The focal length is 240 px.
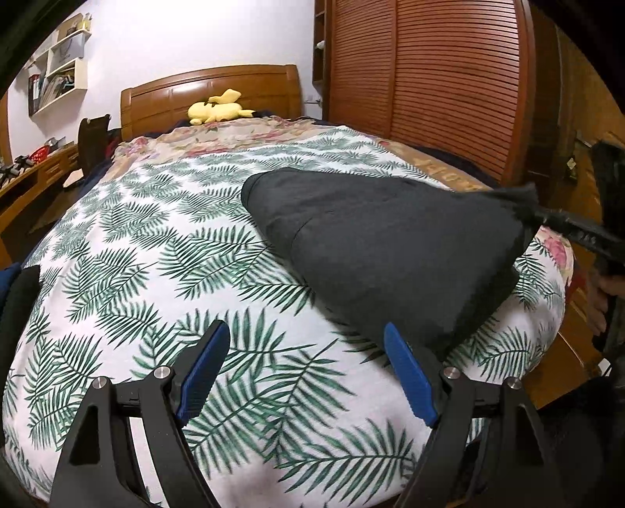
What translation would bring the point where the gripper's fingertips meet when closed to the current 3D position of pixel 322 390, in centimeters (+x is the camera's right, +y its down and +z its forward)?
(1.2, 5.9, 3.2)

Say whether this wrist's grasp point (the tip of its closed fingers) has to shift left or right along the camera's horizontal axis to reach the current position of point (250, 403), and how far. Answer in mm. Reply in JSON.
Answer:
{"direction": "left", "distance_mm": 41}

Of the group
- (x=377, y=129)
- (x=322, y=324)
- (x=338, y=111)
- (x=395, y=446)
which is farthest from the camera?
(x=338, y=111)

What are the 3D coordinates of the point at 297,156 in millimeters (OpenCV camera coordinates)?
(-27, -326, 691)

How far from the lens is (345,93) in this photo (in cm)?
117.3

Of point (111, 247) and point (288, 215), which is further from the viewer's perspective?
point (111, 247)

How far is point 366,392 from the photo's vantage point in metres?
0.160

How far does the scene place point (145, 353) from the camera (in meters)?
0.178

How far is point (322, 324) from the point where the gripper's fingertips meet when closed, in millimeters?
87

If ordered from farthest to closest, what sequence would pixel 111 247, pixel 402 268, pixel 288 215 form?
pixel 111 247
pixel 288 215
pixel 402 268

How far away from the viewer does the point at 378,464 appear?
116 millimetres

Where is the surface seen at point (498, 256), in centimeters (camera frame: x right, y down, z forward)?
(17.0, -0.6, 16.4)

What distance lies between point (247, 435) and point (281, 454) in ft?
0.088

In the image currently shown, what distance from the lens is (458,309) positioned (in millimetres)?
147

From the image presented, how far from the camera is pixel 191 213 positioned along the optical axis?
411mm

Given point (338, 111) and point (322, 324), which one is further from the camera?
point (338, 111)

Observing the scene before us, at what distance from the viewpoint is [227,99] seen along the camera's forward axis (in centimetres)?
124.8

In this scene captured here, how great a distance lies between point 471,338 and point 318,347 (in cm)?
15.0

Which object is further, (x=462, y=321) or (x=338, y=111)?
(x=338, y=111)

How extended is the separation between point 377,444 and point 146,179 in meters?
0.793

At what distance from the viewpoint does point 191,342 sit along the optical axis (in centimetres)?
19.5

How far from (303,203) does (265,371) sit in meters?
0.186

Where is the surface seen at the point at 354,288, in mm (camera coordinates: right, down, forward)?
(37, 20, 185)

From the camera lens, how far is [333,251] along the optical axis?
0.688ft

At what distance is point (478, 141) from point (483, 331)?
75.4 cm

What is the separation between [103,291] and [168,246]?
12.2 cm

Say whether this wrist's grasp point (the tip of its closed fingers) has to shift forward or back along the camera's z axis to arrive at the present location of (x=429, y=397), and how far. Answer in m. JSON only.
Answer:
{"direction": "back", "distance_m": 0.068}
